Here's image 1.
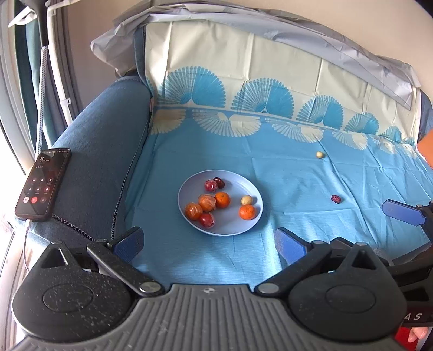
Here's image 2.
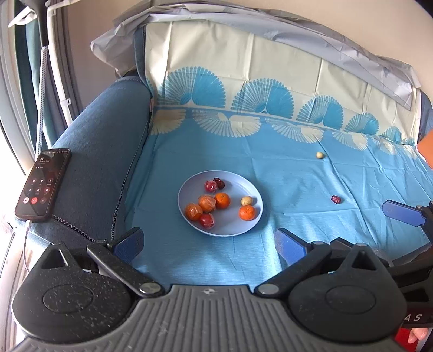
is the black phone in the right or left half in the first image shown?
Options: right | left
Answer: left
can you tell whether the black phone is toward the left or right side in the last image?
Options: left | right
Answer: left
